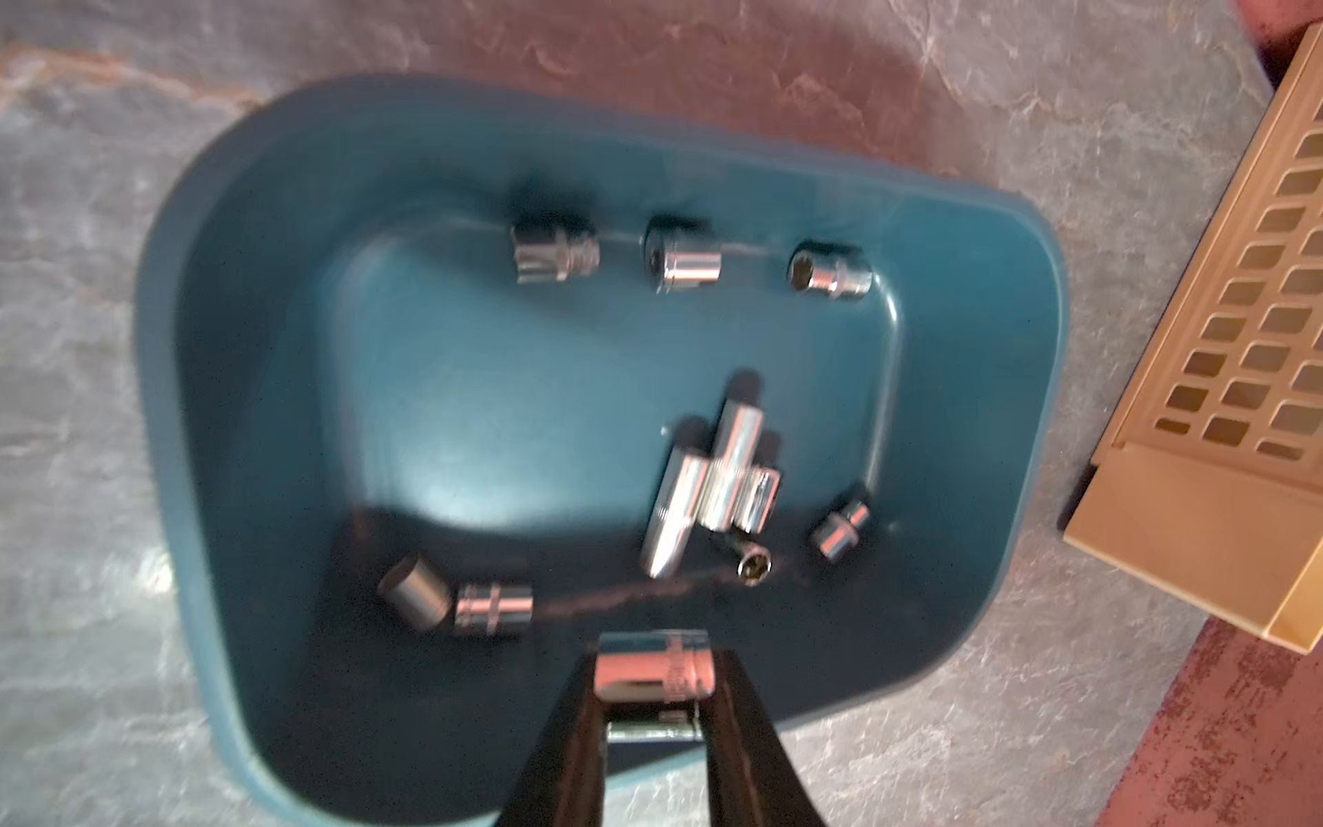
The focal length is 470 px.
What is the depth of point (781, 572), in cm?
21.9
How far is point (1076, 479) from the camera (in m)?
0.306
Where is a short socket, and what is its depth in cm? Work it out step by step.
Position in the image: (834, 538)
Endpoints: (820, 553), (865, 505)
Span in the image = √((865 - 820)² + (553 - 505)²) = 66 px
Real span ≈ 3.0 cm
Distance from the camera = focal length · real span / span in the image = 470 · 3.0 / 66 = 21.4 cm
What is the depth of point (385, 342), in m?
0.142
